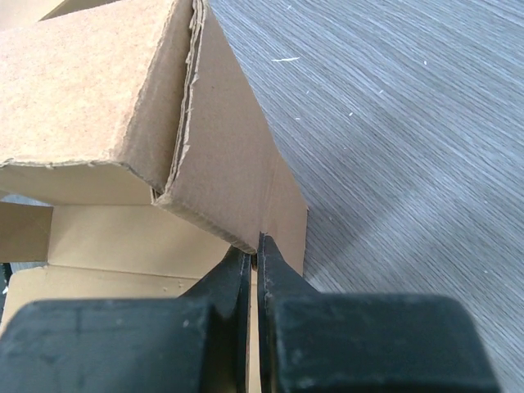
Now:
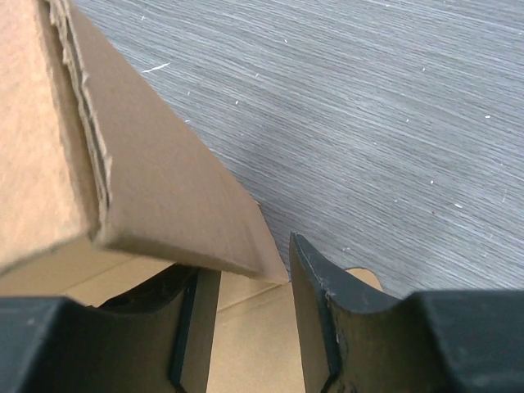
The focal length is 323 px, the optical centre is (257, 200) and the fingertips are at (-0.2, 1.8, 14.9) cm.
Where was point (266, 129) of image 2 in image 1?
[370, 150]
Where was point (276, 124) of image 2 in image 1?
[383, 147]
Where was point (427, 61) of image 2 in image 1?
out of view
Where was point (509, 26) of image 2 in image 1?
out of view
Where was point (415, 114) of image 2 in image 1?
out of view
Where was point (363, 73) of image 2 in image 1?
[503, 120]
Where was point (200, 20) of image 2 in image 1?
[343, 20]
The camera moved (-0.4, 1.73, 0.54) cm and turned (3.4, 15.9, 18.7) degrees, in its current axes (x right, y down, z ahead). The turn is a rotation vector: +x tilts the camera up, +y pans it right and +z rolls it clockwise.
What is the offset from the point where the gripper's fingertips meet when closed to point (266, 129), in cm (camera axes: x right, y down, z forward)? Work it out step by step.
In image 1: (370, 150)
Lens distortion: small
With the camera's turn undone = (370, 150) rotated by (-3.4, -15.9, -18.7) degrees = (260, 154)
Disparity in y = 154 - 129 = 25 px
Pixels from centre = 154 - 200 = -46 px
Depth = (focal length × move down - pixels from centre × move ahead) / disparity = (323 × 1.73 - (-46) × 0.54) / 25 = (558.79 - (-24.84)) / 25 = 583.63 / 25 = 23.3 cm
Right of the camera = (x - centre x) × depth / focal length = (266 - 257) × 23.3 / 323 = 0.6 cm
Down from the camera = (y - centre y) × depth / focal length = (129 - 200) × 23.3 / 323 = -5.1 cm
Offset = (right, down, depth) - fingertips = (0.6, -5.1, 23.3) - (-0.2, 1.8, 14.9) = (0.8, -6.9, 8.4) cm
Would the fingertips close on that exact spot? no
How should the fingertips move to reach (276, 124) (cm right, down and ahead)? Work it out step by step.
In image 1: (383, 147)
Lens distortion: small
With the camera's turn undone = (383, 147) rotated by (-3.4, -15.9, -18.7) degrees = (270, 148)
Disparity in y = 148 - 124 = 24 px
Pixels from centre = 148 - 200 = -52 px
Depth = (focal length × move down - pixels from centre × move ahead) / disparity = (323 × 1.73 - (-52) × 0.54) / 24 = (558.79 - (-28.08)) / 24 = 586.87 / 24 = 24.5 cm
Right of the camera = (x - centre x) × depth / focal length = (276 - 257) × 24.5 / 323 = 1.4 cm
Down from the camera = (y - centre y) × depth / focal length = (124 - 200) × 24.5 / 323 = -5.8 cm
Offset = (right, down, depth) - fingertips = (1.4, -5.8, 24.5) - (-0.2, 1.8, 14.9) = (1.6, -7.6, 9.6) cm
Would the fingertips close on that exact spot? no
